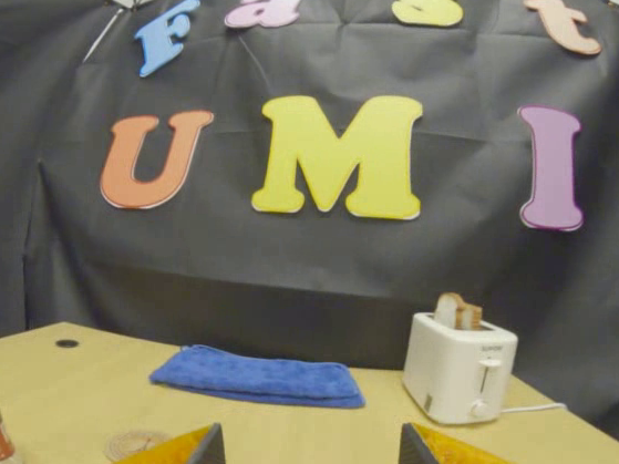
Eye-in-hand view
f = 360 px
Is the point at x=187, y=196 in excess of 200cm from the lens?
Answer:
no
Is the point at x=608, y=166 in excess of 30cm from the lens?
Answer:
yes
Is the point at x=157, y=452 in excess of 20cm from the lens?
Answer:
no
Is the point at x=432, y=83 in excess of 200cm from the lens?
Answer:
no
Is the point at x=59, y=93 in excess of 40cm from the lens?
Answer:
yes
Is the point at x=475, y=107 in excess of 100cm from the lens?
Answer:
no
